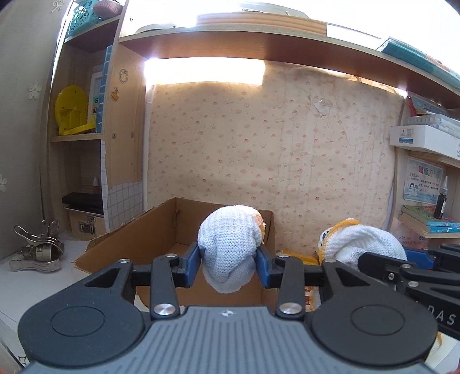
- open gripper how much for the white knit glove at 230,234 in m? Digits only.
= 0.035
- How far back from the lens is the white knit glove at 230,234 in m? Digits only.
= 0.127
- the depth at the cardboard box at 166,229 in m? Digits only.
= 0.447
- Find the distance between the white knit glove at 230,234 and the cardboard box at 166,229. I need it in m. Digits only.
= 0.350
